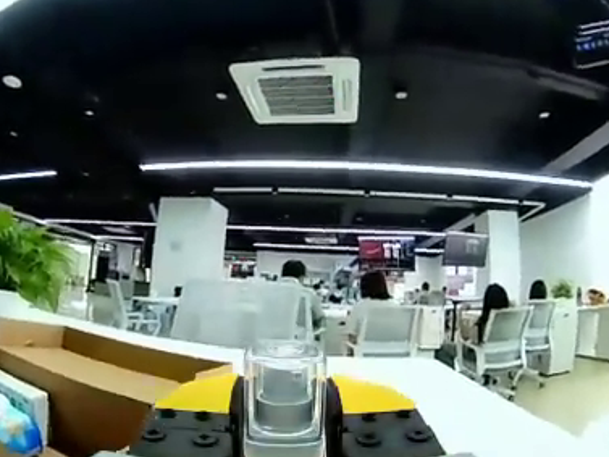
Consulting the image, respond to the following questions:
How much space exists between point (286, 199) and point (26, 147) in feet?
12.550

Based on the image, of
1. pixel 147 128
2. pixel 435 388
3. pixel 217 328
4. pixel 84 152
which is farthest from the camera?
pixel 84 152

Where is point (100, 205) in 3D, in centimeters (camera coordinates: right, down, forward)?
(-313.3, -34.8, 459.6)

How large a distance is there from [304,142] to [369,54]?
1.410 meters

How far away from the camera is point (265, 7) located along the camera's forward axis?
1.877 m

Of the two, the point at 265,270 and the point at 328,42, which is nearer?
the point at 328,42

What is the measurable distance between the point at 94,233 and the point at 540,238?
287.14 inches

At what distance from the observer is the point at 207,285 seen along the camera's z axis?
48.16 inches

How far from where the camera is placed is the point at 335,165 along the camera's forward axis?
392.7cm

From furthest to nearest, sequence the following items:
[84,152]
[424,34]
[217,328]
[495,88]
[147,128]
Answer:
1. [84,152]
2. [147,128]
3. [495,88]
4. [424,34]
5. [217,328]

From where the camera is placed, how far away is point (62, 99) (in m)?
2.579

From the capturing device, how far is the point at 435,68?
2.333 meters

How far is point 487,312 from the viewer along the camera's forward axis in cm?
223.5

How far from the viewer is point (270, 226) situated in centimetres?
468.7

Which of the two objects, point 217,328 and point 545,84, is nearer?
point 217,328

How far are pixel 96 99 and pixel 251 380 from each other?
350.2cm

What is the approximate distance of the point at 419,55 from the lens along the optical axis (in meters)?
2.225

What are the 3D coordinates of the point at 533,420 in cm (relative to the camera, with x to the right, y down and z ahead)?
(37.6, 30.4, 38.8)

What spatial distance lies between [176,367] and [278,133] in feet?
10.380

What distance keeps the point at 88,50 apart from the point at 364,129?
2640mm

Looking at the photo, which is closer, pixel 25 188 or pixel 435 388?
pixel 435 388

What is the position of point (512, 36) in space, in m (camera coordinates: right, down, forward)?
(1.567, -1.380, 1.856)

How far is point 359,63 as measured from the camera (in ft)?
7.058
